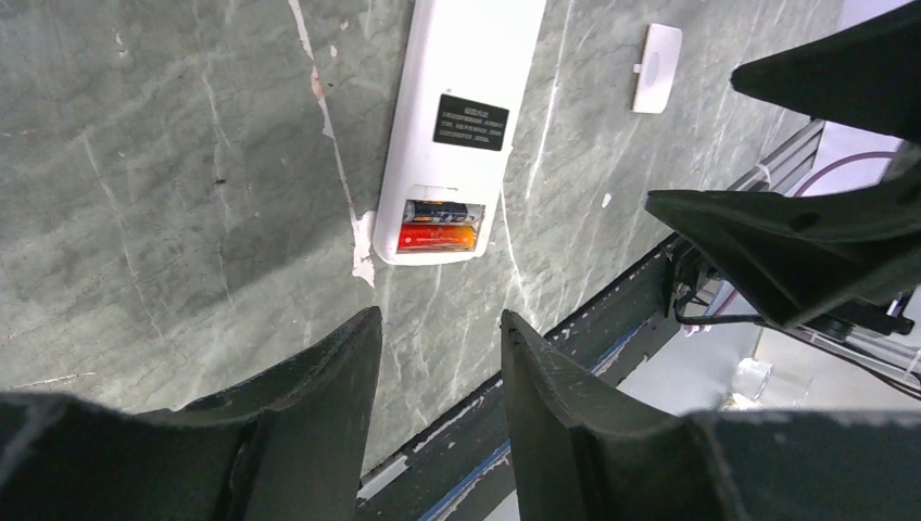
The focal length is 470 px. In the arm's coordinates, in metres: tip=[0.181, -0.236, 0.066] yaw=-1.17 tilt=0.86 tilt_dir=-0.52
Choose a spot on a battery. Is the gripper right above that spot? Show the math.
Battery: at (432, 212)
Going straight down, the gripper lands at: (349, 265)
Offset right in the picture ≈ 0.031 m
Offset up in the picture ≈ 0.019 m
Picture right, in the arm's axes = (cos(yaw), sin(yaw)) = (cos(-1.17), sin(-1.17)) = (0.390, -0.921)
Picture up, in the arm's axes = (-sin(yaw), cos(yaw)) = (0.921, 0.390)
Move = offset right × picture right + offset up × picture up = 0.031 × (0.390, -0.921) + 0.019 × (0.921, 0.390) = (0.030, -0.021) m
Target = tip + move = (0.181, -0.236) + (0.030, -0.021) = (0.211, -0.257) m
Distance to move = √(0.030² + (-0.021)²) = 0.037 m
Lined up (within 0.02 m)? 0.037 ≥ 0.02, so no
